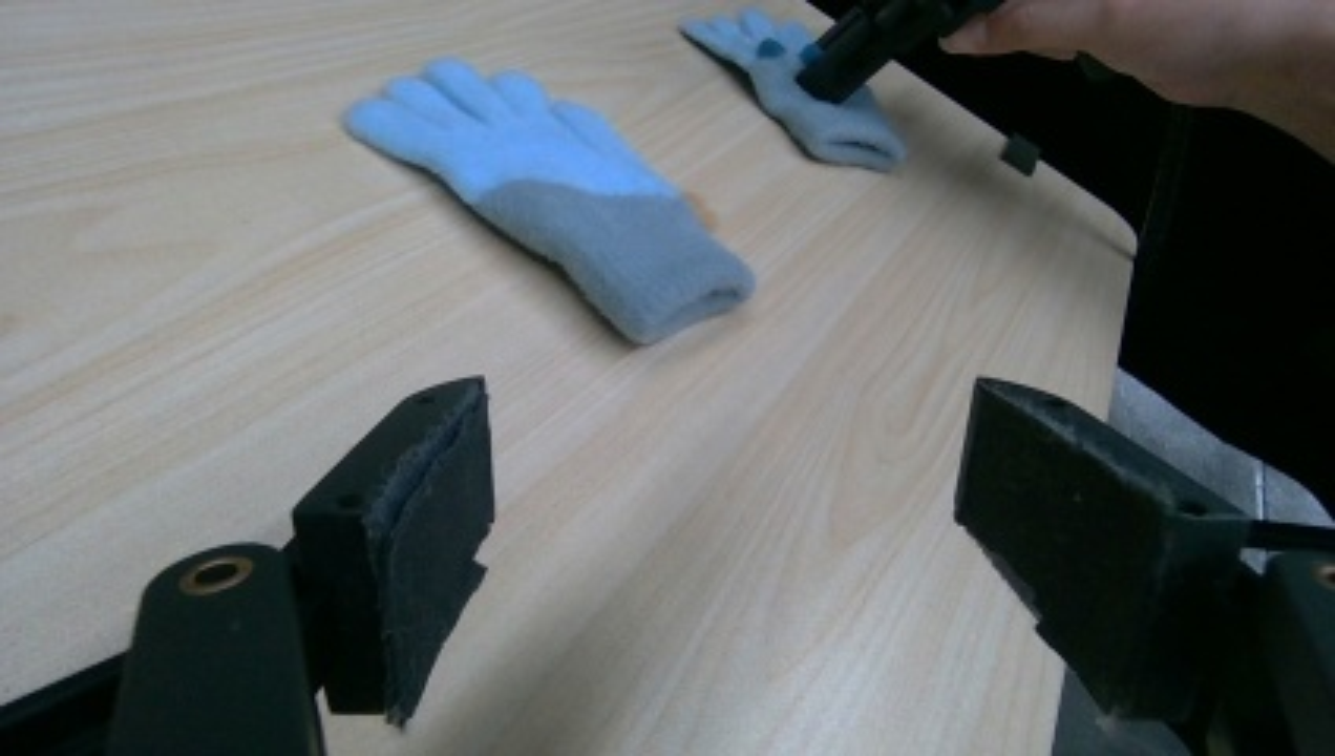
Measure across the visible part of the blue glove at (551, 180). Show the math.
Real size ≈ 13.2 cm
Edge pixels: (414, 79), (726, 309)
Apparent size = √((726 - 414)² + (309 - 79)²) = 388 px
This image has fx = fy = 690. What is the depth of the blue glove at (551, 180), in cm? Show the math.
Distance from the camera = focal length · real size / apparent size = 690 · 13.2 / 388 = 23.5 cm
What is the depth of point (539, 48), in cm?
28.4
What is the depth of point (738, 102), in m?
0.318
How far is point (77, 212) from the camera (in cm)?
16.0
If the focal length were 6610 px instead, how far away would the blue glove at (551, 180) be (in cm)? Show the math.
Distance from the camera = focal length · real size / apparent size = 6610 · 13.2 / 388 = 224.9 cm
